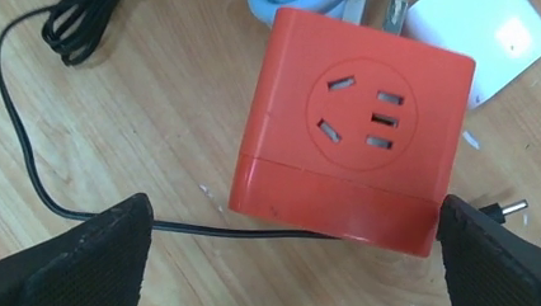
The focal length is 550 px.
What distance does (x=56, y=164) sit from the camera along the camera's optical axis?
0.676 ft

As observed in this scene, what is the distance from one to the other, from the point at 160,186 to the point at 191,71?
44mm

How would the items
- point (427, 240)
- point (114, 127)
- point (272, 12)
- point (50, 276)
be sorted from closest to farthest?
point (50, 276)
point (427, 240)
point (272, 12)
point (114, 127)

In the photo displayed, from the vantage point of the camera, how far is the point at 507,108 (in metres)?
0.209

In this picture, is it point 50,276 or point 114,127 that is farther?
point 114,127

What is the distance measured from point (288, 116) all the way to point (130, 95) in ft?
0.270

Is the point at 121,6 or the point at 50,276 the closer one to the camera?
the point at 50,276

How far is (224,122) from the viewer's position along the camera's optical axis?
0.207 meters

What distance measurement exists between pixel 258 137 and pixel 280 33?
0.029 m

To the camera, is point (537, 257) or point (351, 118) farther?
point (351, 118)

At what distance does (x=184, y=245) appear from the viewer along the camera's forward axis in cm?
20.6

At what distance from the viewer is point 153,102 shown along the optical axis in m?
0.207

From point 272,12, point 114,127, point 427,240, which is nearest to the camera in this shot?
point 427,240

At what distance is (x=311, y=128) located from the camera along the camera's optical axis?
0.485 ft

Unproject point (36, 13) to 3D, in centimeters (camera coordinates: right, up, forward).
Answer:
(-7.8, 4.7, 18.9)

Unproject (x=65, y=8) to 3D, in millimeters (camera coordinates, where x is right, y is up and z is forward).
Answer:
(-70, 50, 192)

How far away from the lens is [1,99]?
206 mm

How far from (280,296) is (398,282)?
4.5 cm

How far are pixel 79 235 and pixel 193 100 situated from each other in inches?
3.88

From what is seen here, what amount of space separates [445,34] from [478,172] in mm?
59

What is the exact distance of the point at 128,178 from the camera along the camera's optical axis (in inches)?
8.12

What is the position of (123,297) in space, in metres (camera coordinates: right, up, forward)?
(-0.034, -0.034, 0.132)

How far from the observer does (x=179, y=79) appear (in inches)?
8.15
